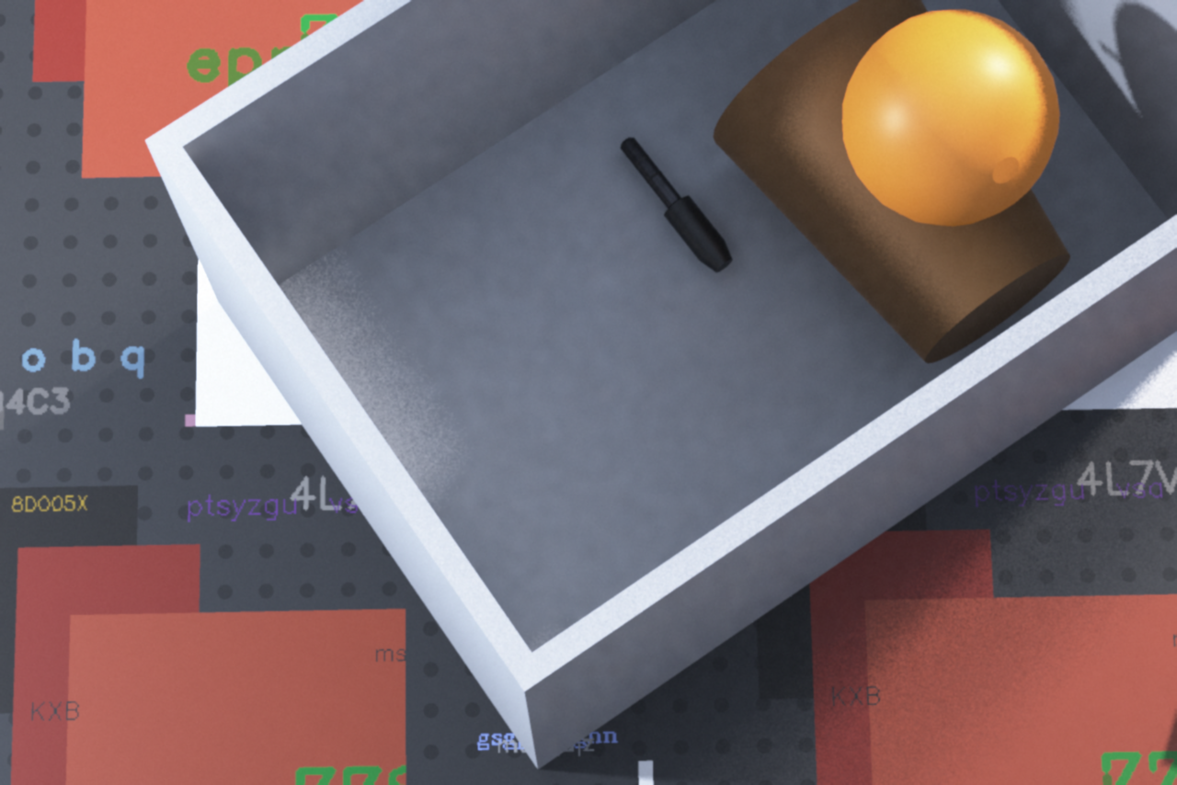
Query: The cup near (861,233) is how far from the camera? A rough figure will do. Write numbers in words.
Result: nine hundred eighty millimetres
Query: In three-dimensional space, how far apart are the cup near (861,233) and pixel (849,690)? A rough figure will do. Write numbers in words.
Result: one hundred fifty-six millimetres
Query: Tell me the distance from the camera to the plug near (680,211). A rough figure will do. Write numbers in words.
Result: one thousand thirty-eight millimetres
Query: What's the distance to pixel (828,681) from the camera position? A rough figure will do. Write numbers in words.
Result: one thousand ten millimetres
